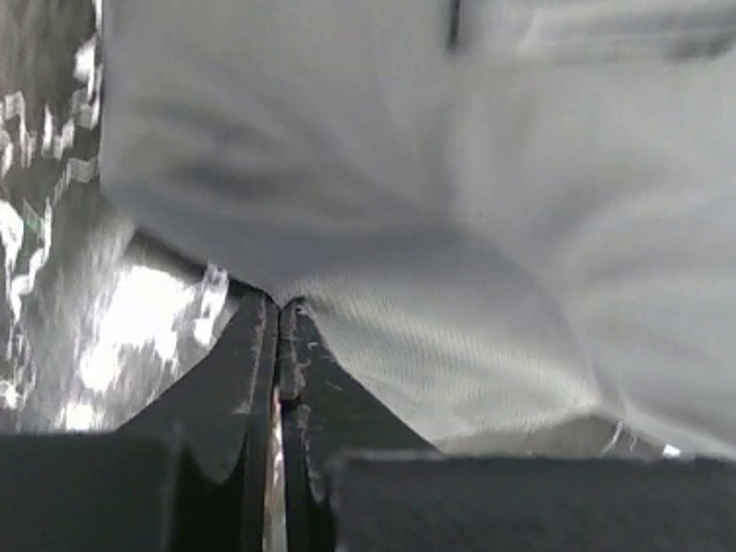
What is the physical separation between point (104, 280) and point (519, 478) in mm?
207

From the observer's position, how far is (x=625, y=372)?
0.305m

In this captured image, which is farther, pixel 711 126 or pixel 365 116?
pixel 711 126

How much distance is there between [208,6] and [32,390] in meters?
0.127

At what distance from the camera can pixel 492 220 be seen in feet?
0.856

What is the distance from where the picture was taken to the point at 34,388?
226 millimetres

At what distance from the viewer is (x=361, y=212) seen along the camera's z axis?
0.246m

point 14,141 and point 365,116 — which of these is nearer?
point 14,141

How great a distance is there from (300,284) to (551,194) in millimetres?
92

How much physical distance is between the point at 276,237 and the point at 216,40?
63mm

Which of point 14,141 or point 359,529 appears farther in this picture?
point 14,141

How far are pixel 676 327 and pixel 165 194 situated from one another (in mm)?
200

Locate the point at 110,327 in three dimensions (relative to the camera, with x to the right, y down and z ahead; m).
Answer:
(-0.079, 0.016, 0.228)

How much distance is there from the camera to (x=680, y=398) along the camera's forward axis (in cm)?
31.9

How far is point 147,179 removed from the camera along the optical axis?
217 mm

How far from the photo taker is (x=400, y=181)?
0.245 m

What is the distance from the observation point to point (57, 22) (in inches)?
7.63

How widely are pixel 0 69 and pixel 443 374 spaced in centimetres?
16.7

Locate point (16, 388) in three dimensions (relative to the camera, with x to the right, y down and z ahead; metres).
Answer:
(-0.107, 0.034, 0.225)

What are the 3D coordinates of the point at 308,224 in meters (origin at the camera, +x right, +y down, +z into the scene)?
(-0.019, -0.017, 0.241)

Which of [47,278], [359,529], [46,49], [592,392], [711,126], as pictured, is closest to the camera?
[359,529]

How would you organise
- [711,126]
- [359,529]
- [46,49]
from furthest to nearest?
[711,126] → [46,49] → [359,529]

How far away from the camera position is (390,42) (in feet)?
0.746
